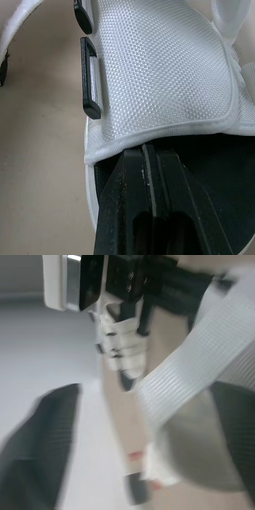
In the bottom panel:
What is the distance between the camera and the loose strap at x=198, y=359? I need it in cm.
10.3 centimeters

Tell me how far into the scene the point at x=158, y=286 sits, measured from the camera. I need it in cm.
17.2 centimeters

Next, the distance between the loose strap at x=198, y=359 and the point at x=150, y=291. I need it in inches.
3.9 inches

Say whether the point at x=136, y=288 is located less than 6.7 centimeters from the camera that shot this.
nope

